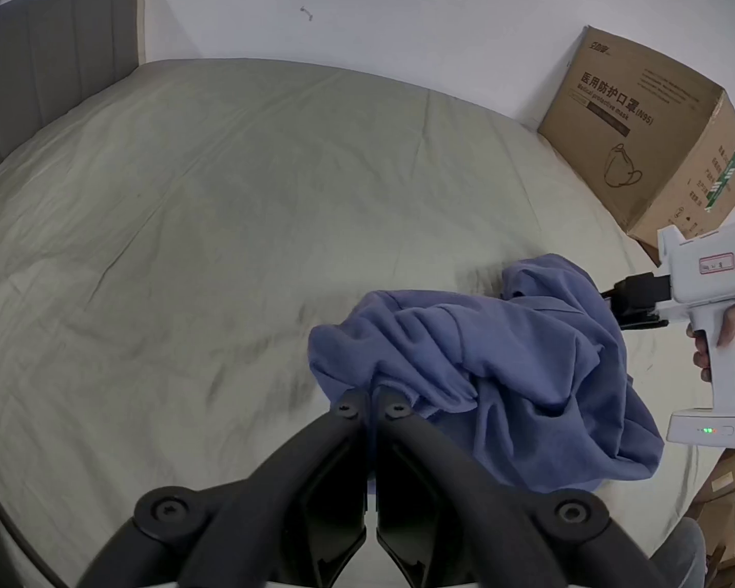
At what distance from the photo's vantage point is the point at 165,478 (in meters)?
0.133

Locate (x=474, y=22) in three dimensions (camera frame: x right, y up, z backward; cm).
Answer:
(33.5, 83.7, -59.4)

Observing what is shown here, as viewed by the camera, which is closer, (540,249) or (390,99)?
(540,249)

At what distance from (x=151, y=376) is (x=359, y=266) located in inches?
7.89

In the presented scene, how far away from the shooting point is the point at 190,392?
0.172 meters

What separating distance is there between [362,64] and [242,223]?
2.647 feet

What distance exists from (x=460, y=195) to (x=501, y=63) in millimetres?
769

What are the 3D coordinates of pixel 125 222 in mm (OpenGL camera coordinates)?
(-255, 67, -231)

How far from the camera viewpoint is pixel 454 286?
285mm

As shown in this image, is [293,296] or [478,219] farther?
[478,219]

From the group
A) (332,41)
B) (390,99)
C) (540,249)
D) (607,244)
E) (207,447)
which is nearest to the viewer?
(207,447)

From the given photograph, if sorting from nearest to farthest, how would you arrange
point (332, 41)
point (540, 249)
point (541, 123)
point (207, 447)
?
1. point (207, 447)
2. point (540, 249)
3. point (332, 41)
4. point (541, 123)

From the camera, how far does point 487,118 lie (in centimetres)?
73.2

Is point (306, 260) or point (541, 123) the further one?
point (541, 123)

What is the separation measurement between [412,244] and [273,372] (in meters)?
0.191

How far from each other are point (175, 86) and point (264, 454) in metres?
0.747

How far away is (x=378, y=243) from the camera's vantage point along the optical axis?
295 millimetres

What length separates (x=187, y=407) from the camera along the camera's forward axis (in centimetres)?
16.5

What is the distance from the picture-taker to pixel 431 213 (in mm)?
346

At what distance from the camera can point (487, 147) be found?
0.552 m

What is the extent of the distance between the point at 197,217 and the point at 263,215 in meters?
0.070

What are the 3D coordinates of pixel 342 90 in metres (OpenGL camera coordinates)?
(-0.062, 0.473, -0.567)

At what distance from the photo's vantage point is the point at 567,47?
60.1 centimetres
